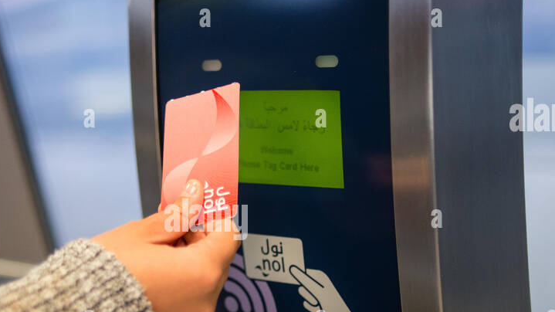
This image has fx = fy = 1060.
Operator: What distance is the red nol card at (203, 148) from the camera at? Tell me briefly.
Robot: Maybe 73.7 cm.
Operator: What distance is the card reader machine at (355, 236) from the camera at? Tell me briefly.
Robot: Maybe 73.2 cm.
Operator: What distance is the blue display panel at (287, 216) from the camera at? Tell me briefly.
Robot: Maybe 76.4 cm.
Operator: What distance is the green message box on screen at (290, 138) from the camera at? Tell me briefly.
Robot: Maybe 74.4 cm.
Operator: What distance is the point at (152, 3) from the camera at? Tell me briefly.
Robot: Maybe 80.0 cm.
Operator: What distance is the point at (170, 221) from the camera at? Tell me briefly.
Robot: Maybe 71.4 cm.
Operator: Quick check: how far is the point at (170, 221) from the card reader machine at (355, 236)? Tell me briefly.
Robot: Best guess: 12.8 cm.
Operator: Any idea how far the green message box on screen at (290, 138) is from the red nol card at (203, 148)? Answer in a sentence.
Robot: They're about 6.2 cm apart.
